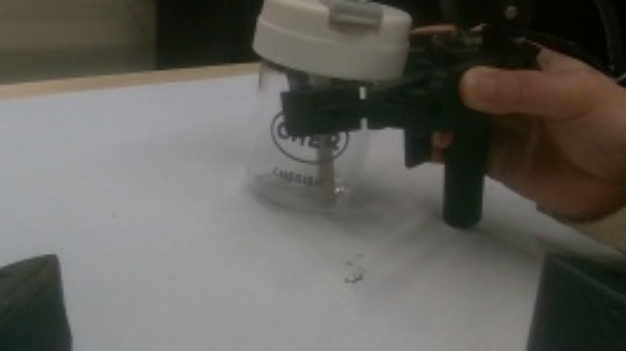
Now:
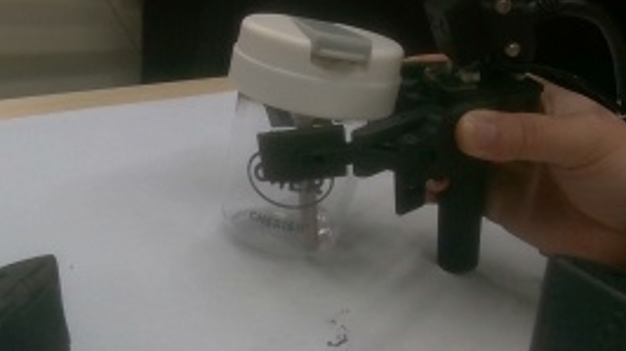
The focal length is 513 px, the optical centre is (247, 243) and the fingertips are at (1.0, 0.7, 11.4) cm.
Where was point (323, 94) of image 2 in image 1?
[339, 56]
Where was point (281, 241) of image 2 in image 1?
[301, 199]
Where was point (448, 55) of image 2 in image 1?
[453, 23]
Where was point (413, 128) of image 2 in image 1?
[420, 84]
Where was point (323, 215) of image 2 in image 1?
[339, 174]
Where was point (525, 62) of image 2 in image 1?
[524, 27]
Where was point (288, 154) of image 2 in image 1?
[308, 109]
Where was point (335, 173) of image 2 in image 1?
[350, 126]
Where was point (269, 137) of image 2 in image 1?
[291, 95]
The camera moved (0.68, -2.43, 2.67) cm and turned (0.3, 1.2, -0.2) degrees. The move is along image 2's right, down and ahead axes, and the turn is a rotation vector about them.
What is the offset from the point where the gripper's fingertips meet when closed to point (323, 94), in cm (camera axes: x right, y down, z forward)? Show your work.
In image 1: (339, 56)
Lens distortion: small
Corrected for the turn = (339, 56) rotated by (-0.3, -1.2, 0.2) degrees = (328, 60)
Disparity in y = 60 - 94 = -34 px
Pixels from centre = 60 - 243 = -183 px
Depth = (focal length · move down - pixels from centre · move ahead) / disparity = (513 · (-2.43) - (-183) · 2.67) / (-34) = (-1246.59 - (-488.61)) / (-34) = -757.98 / (-34) = 22.3 cm
Right of the camera = (x - centre x) · depth / focal length = (323 - 247) · 22.3 / 513 = 3.3 cm
Down from the camera = (y - centre y) · depth / focal length = (94 - 243) · 22.3 / 513 = -6.5 cm
Offset = (right, down, depth) - fingertips = (3.3, -6.5, 22.3) - (1.0, 0.7, 11.4) = (2.3, -7.2, 10.9) cm
Between the fingers? no
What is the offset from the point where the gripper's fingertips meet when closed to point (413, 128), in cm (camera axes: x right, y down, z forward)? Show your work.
In image 1: (420, 84)
Lens distortion: small
Corrected for the turn = (420, 84) rotated by (-0.3, -1.2, 0.2) degrees = (408, 89)
Disparity in y = 89 - 128 = -39 px
Pixels from centre = 89 - 243 = -154 px
Depth = (focal length · move down - pixels from centre · move ahead) / disparity = (513 · (-2.43) - (-154) · 2.67) / (-39) = (-1246.59 - (-411.18)) / (-39) = -835.41 / (-39) = 21.4 cm
Right of the camera = (x - centre x) · depth / focal length = (413 - 247) · 21.4 / 513 = 6.9 cm
Down from the camera = (y - centre y) · depth / focal length = (128 - 243) · 21.4 / 513 = -4.8 cm
Offset = (right, down, depth) - fingertips = (6.9, -4.8, 21.4) - (1.0, 0.7, 11.4) = (5.9, -5.5, 10.0) cm
Between the fingers? no
